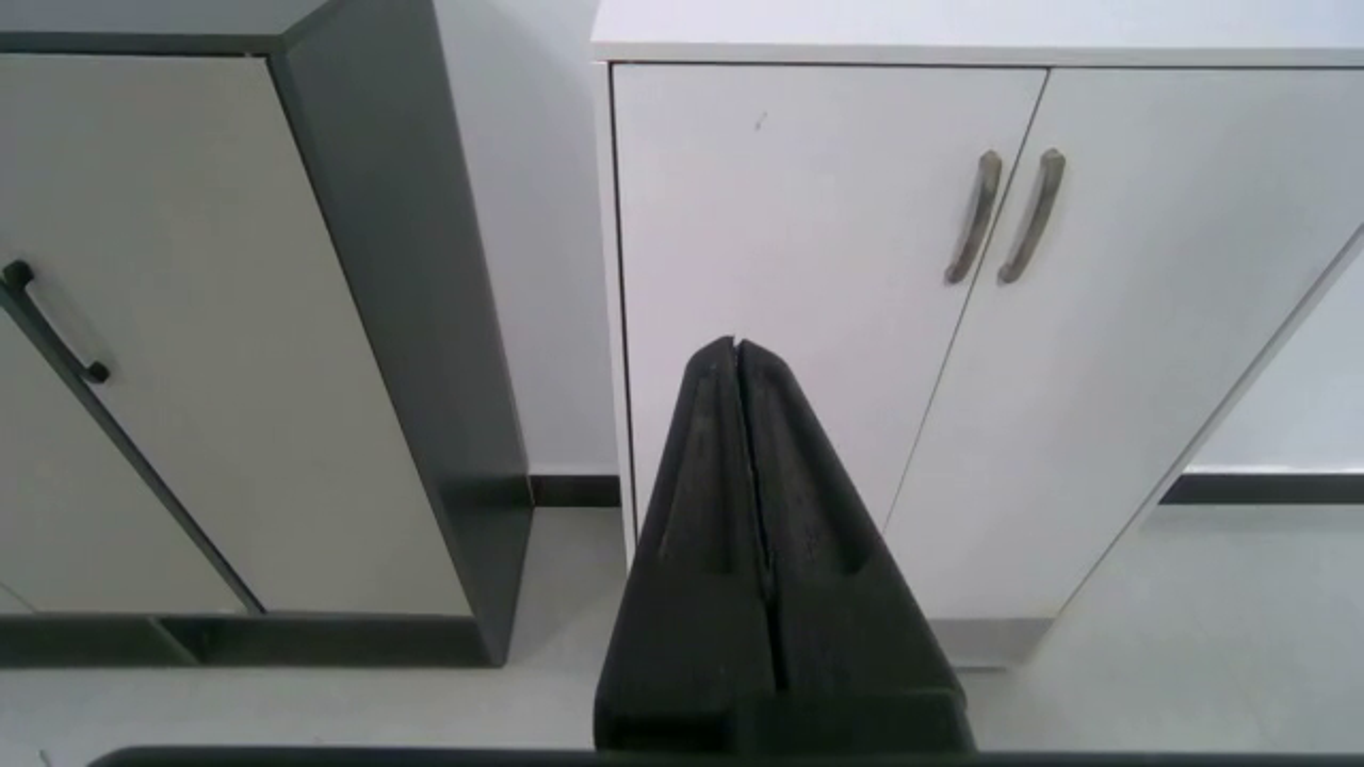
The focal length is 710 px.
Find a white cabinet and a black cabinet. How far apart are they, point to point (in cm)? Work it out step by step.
White cabinet: pixel (855, 278), depth: about 47.0 cm
Black cabinet: pixel (258, 320), depth: about 49.1 cm
Gap in the image plane: about 41.1 cm
Depth gap = 49.1 - 47.0 = 2.1 cm
Distance = sqrt(gap in the image plane^2 + depth gap^2) = sqrt(41.1^2 + 2.1^2) = 41.2 cm
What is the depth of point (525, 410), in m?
0.95
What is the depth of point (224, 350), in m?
0.51
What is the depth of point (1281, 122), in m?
0.40
